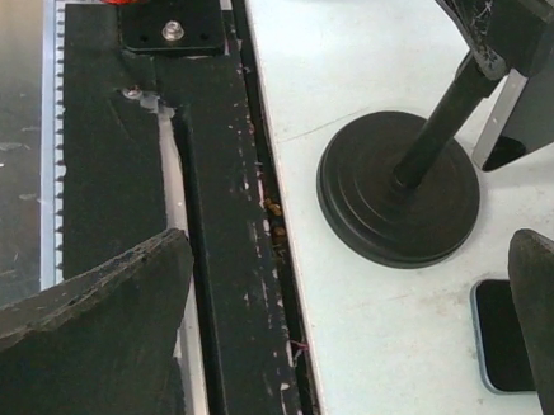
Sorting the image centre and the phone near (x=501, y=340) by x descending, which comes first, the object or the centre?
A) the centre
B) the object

B

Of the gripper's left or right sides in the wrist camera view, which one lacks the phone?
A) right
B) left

B

